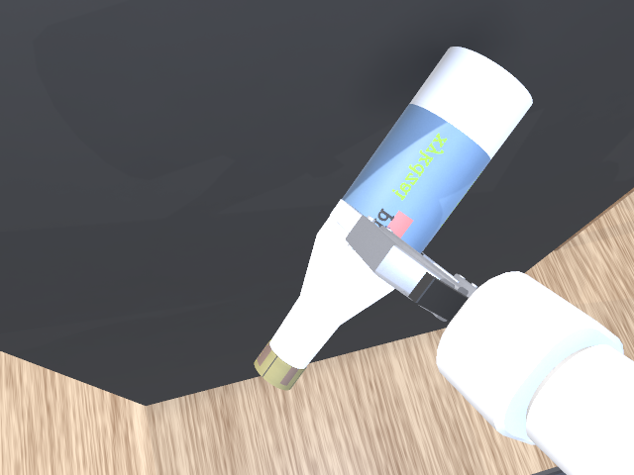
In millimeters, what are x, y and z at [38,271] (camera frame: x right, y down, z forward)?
(-241, 30, 466)

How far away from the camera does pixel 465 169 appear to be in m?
0.307

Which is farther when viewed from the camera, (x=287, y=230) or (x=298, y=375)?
(x=287, y=230)

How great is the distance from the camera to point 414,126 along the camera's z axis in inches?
12.15

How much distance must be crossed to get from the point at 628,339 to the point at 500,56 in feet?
4.352

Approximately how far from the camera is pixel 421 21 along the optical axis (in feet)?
0.990

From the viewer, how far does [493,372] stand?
0.211 m

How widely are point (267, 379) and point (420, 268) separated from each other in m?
0.154

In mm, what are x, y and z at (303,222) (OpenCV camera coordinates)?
(-13, -15, 519)

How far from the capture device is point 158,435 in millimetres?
1265

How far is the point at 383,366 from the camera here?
135.4cm

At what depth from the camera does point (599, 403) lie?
191mm

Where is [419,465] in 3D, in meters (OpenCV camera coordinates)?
(0.242, 0.538, 1.270)

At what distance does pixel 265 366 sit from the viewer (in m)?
0.341

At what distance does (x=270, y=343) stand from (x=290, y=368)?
0.069 feet

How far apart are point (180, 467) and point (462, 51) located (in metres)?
1.200

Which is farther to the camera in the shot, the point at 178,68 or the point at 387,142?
the point at 387,142

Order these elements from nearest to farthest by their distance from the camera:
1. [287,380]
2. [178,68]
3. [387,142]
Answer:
[178,68] → [387,142] → [287,380]

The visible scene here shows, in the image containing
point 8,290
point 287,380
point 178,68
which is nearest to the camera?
point 178,68

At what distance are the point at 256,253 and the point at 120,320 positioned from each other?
0.208 meters

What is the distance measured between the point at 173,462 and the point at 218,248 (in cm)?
91.3

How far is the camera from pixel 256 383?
1322mm
